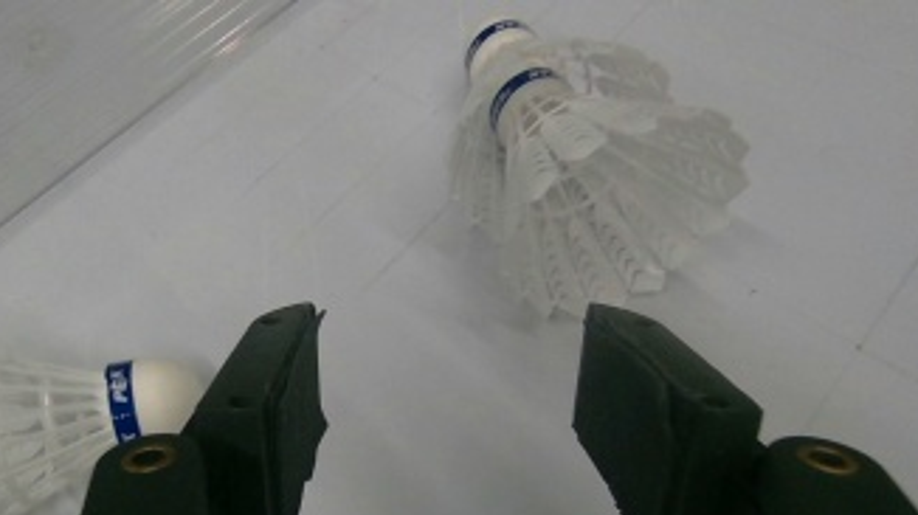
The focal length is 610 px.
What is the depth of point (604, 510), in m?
0.154
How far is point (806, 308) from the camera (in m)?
0.171
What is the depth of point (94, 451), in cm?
15.5
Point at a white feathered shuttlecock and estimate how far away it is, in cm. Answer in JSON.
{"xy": [598, 175], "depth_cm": 19.9}
